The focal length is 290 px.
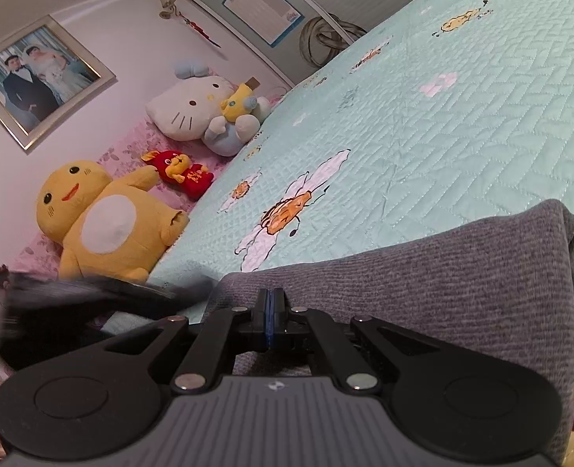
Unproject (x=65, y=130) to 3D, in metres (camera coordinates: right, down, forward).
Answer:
(-1.186, -0.547, 1.163)

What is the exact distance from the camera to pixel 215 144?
1.37 metres

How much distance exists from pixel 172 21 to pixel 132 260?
6.640ft

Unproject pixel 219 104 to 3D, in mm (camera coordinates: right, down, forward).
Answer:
(-330, -634, 1313)

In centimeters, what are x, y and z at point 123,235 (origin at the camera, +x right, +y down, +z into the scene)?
(-54.5, 0.9, 87.3)

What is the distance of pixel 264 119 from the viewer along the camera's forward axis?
136.3 cm

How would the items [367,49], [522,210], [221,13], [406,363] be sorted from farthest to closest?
[221,13], [367,49], [522,210], [406,363]

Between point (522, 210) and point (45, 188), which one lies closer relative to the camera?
point (522, 210)

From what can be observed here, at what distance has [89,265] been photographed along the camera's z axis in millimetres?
829

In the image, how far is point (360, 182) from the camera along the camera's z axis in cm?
25.3

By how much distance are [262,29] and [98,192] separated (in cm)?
197.3

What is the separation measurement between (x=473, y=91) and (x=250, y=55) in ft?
8.15

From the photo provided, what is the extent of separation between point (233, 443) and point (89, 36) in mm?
2274

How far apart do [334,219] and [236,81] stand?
214.7cm

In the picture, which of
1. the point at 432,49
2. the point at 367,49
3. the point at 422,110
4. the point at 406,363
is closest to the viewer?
the point at 406,363

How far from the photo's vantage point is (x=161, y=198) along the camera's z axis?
4.007 ft

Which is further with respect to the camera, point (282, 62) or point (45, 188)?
point (282, 62)

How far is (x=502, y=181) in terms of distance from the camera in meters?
0.13

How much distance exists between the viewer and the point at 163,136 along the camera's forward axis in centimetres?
137.5

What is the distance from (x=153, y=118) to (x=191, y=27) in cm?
125.3

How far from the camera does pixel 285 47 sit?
2109mm

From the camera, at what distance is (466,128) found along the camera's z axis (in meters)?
0.18

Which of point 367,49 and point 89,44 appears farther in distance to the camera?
point 89,44
